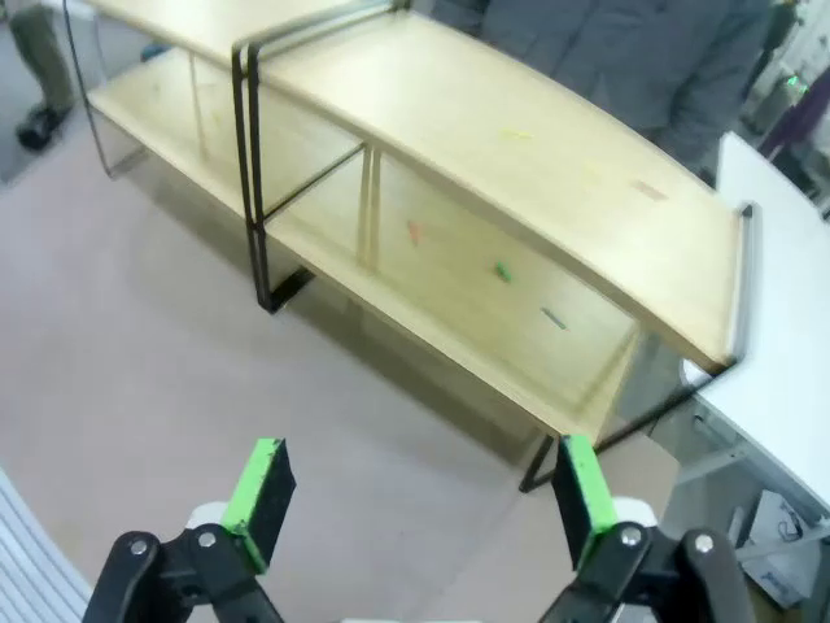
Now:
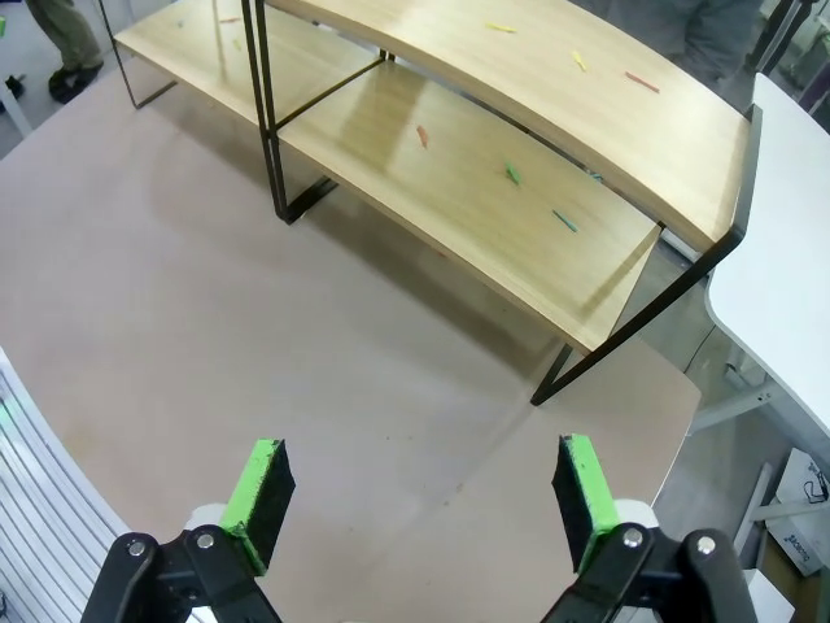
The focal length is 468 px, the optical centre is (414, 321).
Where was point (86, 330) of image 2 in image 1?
[63, 417]
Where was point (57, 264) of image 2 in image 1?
[30, 343]
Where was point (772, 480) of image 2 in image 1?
[744, 523]
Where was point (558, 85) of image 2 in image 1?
[568, 202]
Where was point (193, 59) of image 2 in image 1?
[172, 133]
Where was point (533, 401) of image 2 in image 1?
[522, 488]
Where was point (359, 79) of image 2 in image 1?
[345, 166]
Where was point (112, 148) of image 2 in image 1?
[84, 219]
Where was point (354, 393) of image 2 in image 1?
[345, 490]
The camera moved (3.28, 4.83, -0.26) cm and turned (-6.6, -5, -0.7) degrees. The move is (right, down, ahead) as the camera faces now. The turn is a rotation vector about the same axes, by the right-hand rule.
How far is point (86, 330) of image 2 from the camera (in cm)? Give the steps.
In image 1: (63, 417)
Lens distortion: too large to triangulate
Estimated depth ≈ 51.2 cm
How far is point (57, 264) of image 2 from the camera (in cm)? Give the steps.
In image 1: (30, 343)
Lens distortion: too large to triangulate
Estimated depth ≈ 54.2 cm
